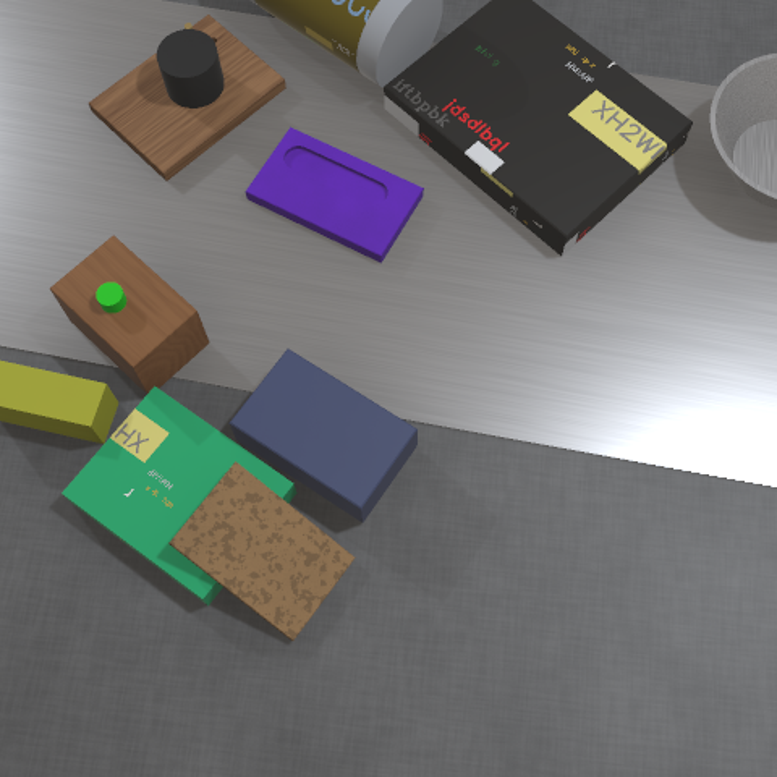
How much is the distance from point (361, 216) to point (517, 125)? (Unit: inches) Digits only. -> 4.2
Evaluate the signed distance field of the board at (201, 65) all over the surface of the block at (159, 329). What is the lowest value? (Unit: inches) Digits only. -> 2.5
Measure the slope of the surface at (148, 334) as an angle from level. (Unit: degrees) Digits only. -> 0
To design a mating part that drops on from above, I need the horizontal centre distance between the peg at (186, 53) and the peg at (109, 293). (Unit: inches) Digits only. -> 6.6
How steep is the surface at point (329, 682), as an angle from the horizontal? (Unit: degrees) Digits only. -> 0
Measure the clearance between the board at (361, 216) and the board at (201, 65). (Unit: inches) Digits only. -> 1.1
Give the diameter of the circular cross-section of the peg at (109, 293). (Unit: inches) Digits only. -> 0.5
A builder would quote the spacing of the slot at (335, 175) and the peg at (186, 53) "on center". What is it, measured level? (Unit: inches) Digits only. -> 4.3
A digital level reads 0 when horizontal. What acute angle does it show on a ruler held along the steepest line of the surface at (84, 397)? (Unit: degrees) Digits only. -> 0
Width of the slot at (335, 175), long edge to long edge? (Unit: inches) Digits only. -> 0.7
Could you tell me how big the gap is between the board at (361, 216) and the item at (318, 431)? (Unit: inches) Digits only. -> 3.2
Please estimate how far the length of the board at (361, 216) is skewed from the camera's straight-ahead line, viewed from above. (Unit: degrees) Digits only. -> 59
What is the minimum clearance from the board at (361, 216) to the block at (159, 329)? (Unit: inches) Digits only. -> 3.1
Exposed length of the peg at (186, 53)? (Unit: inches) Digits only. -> 1.1
